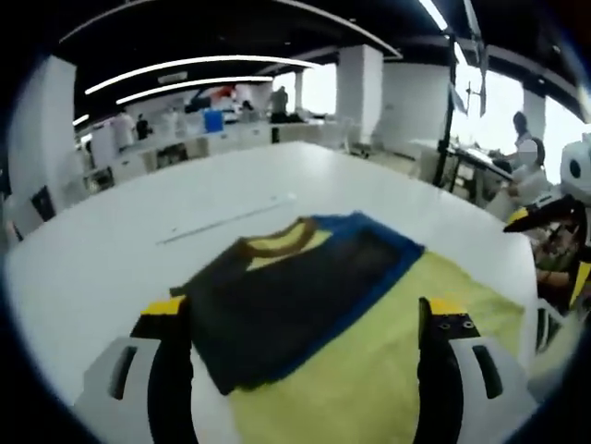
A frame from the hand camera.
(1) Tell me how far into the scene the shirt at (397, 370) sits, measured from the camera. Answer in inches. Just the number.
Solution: 5.0
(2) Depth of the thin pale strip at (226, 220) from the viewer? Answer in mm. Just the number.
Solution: 354
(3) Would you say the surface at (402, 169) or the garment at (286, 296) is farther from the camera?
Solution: surface at (402, 169)
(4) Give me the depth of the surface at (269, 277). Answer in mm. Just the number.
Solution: 234
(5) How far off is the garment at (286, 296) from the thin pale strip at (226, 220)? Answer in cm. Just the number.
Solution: 20.9
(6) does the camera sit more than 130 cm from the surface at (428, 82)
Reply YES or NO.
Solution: YES
